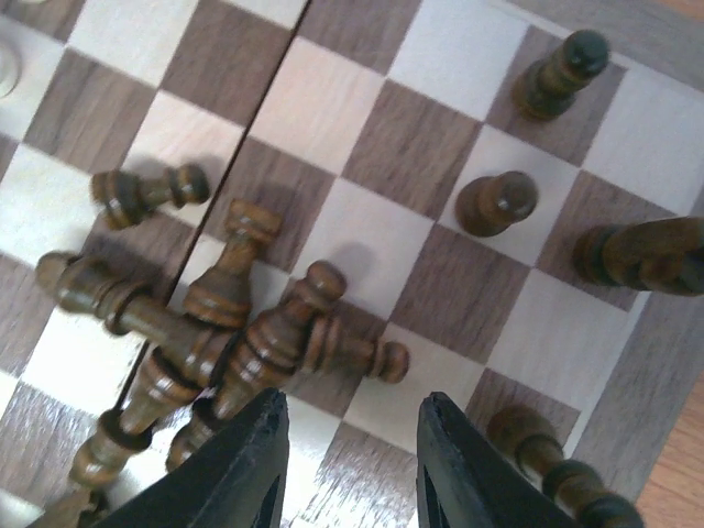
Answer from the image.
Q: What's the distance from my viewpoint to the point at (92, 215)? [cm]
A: 12 cm
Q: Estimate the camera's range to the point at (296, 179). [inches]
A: 5 in
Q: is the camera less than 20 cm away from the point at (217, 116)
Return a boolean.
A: True
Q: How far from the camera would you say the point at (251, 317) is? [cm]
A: 12 cm
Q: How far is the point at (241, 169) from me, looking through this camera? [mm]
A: 120 mm
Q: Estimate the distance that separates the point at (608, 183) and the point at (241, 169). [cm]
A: 10 cm
